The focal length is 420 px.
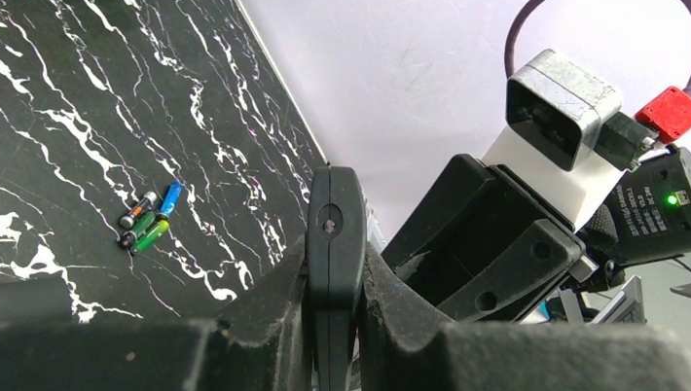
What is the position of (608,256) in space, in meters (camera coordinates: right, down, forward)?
(0.156, 0.036, 0.248)

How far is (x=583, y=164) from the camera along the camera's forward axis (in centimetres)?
19.3

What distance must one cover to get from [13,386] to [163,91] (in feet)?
1.535

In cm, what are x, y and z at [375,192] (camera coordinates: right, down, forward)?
(6.0, -0.7, 84.7)

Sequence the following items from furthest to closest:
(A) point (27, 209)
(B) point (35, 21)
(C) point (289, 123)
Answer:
(C) point (289, 123) > (B) point (35, 21) > (A) point (27, 209)

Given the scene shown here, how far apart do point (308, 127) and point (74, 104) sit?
0.438 m

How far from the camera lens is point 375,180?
832mm

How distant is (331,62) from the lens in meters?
0.733

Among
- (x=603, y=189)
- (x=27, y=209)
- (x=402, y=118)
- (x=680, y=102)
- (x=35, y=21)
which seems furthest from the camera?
(x=402, y=118)

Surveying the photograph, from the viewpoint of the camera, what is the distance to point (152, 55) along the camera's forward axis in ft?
1.472

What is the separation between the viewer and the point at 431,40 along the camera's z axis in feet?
2.239

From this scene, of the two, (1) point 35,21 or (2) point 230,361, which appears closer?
(2) point 230,361

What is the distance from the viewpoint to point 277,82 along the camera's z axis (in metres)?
0.700

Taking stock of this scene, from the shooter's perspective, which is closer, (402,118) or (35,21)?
(35,21)

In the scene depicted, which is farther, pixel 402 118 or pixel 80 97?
pixel 402 118

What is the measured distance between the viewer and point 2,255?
0.873ft

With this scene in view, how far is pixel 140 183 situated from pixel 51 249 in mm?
104

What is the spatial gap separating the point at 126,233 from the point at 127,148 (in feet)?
0.278

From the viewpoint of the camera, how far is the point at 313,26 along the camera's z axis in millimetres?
709

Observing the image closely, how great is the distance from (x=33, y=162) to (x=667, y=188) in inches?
15.99

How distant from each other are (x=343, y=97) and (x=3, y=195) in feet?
1.838

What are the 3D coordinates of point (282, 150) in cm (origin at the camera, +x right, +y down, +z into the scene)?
(-9.5, -6.9, 64.0)

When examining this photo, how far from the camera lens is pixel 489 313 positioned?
0.188m
